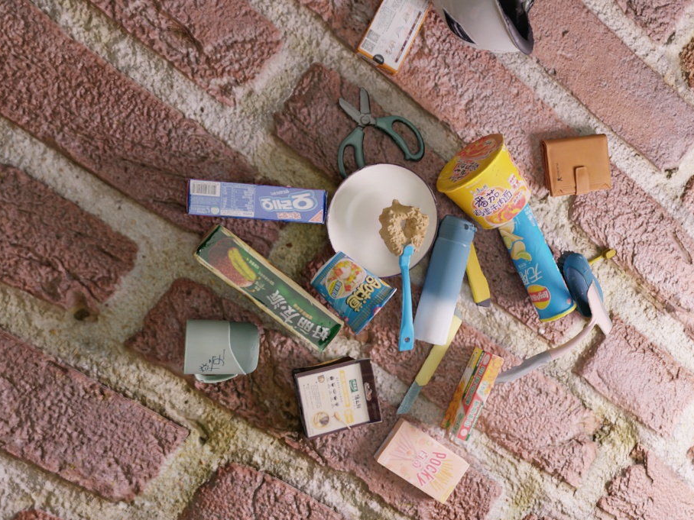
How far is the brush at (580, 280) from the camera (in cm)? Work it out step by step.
Edges: (564, 252), (591, 316)
Actual span parallel to the image plane ~ 12.7 cm
Apparent span = sqrt((591 - 564)**2 + (316 - 252)**2) = 69 px
Focal length ~ 700 px
Depth = focal length * actual span / apparent span = 700 * 12.7 / 69 = 128.8 cm
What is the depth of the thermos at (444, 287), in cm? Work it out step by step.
Edges: (459, 217), (427, 342)
Actual span parallel to the image plane ~ 22.0 cm
Apparent span = sqrt((459 - 427)**2 + (342 - 217)**2) = 129 px
Depth = focal length * actual span / apparent span = 700 * 22.0 / 129 = 119.4 cm
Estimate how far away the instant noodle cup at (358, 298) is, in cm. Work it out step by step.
Edges: (326, 261), (377, 312)
Actual span parallel to the image plane ~ 11.3 cm
Apparent span = sqrt((377 - 326)**2 + (312 - 261)**2) = 72 px
Depth = focal length * actual span / apparent span = 700 * 11.3 / 72 = 109.9 cm
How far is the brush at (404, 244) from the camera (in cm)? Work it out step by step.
Edges: (417, 207), (399, 351)
Actual span parallel to the image plane ~ 23.7 cm
Apparent span = sqrt((417 - 399)**2 + (351 - 207)**2) = 145 px
Depth = focal length * actual span / apparent span = 700 * 23.7 / 145 = 114.4 cm
